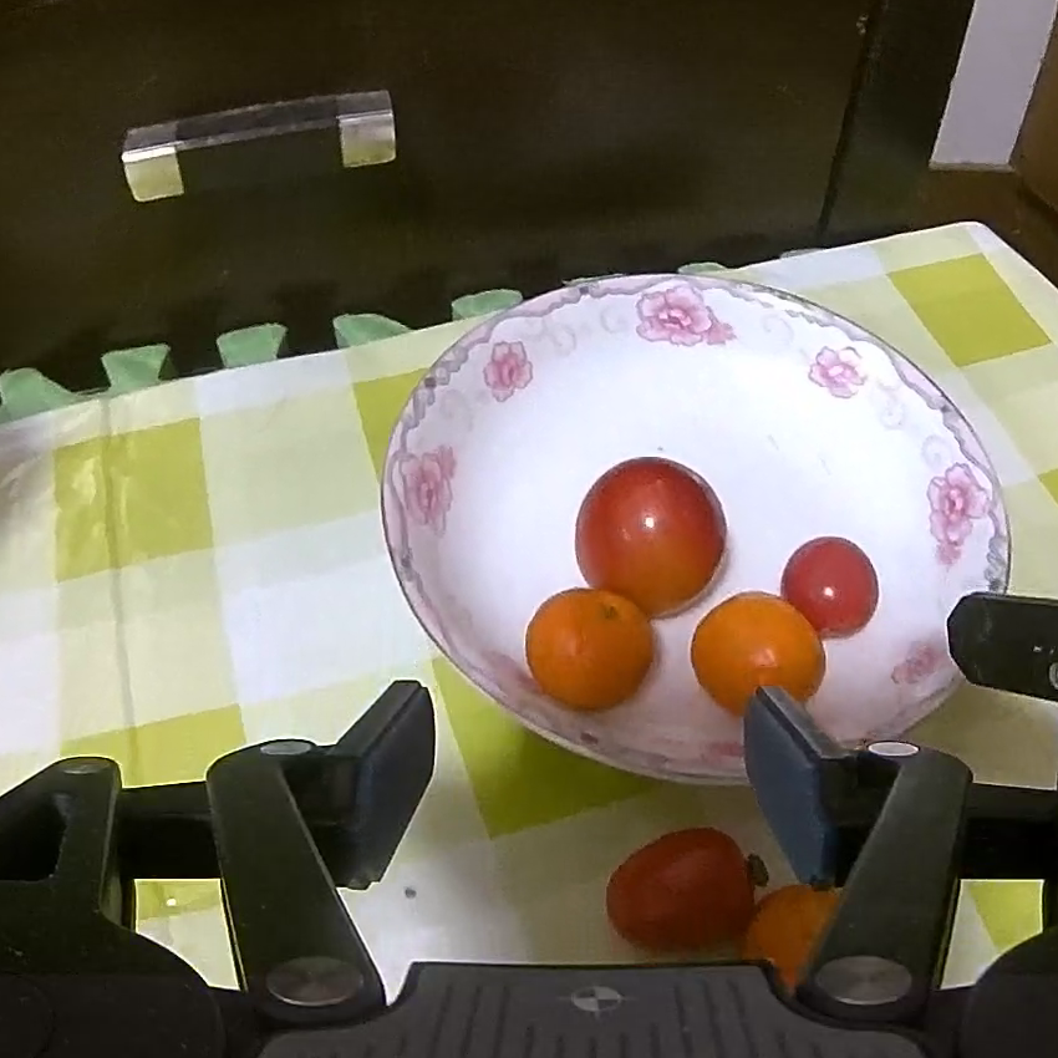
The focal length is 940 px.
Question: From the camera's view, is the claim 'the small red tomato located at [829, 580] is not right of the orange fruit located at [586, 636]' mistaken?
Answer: yes

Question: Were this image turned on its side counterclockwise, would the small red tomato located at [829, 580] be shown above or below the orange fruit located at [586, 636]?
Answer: above

